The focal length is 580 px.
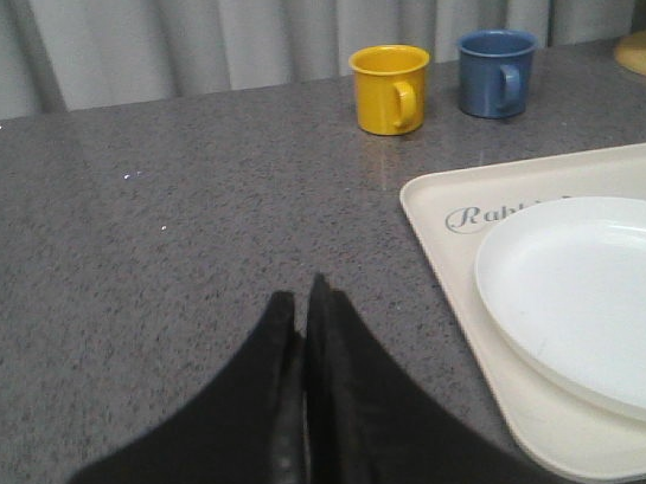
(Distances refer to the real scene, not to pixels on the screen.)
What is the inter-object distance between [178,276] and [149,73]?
1.168ft

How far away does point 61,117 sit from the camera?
673 millimetres

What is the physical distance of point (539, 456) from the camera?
27.2 centimetres

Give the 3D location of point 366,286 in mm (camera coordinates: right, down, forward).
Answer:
(29, 30, 390)

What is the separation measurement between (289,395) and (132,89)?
26.28 inches

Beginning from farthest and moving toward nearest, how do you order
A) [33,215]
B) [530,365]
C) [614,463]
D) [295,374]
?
[33,215] → [530,365] → [614,463] → [295,374]

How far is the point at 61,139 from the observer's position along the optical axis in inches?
24.53

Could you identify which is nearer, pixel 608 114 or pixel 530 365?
pixel 530 365

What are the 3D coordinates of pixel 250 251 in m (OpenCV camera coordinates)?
(-0.054, 0.007, 0.430)

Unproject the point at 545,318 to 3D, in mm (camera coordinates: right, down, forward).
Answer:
(131, 45, 352)

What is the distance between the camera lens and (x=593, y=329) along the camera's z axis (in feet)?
1.13

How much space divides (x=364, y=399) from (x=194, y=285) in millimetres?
340

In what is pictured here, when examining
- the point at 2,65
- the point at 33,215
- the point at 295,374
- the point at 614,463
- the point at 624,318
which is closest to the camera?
the point at 295,374

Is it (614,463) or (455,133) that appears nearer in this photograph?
(614,463)

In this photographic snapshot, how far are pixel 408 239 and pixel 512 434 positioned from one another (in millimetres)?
171

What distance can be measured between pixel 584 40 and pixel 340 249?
1.640 ft

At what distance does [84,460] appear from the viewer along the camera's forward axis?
0.30 meters

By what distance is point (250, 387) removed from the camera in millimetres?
82

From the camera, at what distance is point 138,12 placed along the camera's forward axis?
0.63 m

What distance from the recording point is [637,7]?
27.72 inches

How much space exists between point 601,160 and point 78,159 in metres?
0.49

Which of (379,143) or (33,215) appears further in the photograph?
(379,143)

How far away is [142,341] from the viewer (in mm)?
365
